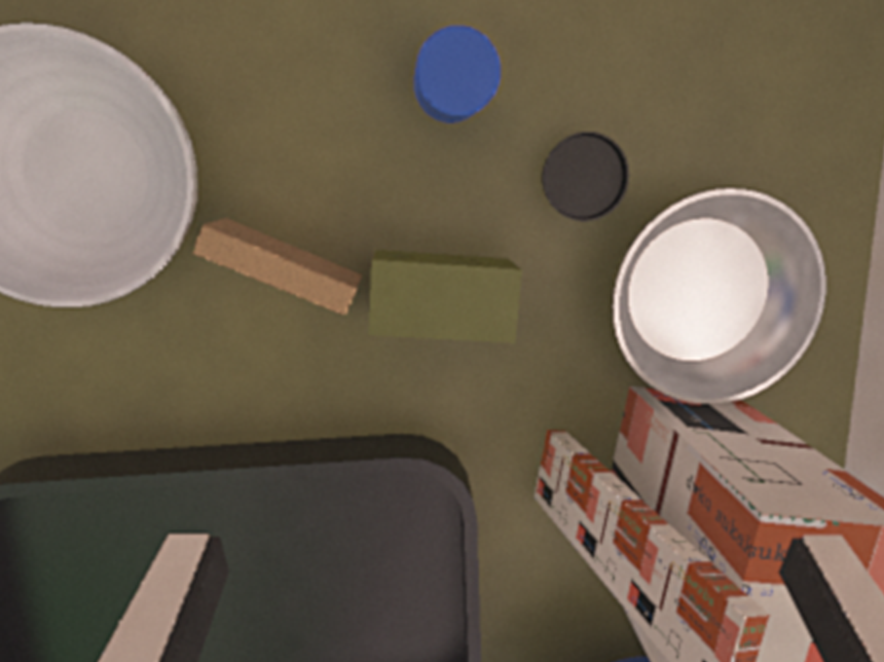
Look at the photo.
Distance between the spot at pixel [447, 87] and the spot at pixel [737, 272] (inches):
8.3
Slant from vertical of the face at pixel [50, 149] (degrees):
90
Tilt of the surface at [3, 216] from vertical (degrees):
57
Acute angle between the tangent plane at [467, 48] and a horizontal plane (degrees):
0
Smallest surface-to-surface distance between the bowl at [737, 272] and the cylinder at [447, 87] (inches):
4.3
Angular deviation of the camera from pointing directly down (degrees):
14
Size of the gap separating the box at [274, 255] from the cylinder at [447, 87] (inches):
3.9
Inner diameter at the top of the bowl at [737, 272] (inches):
4.7
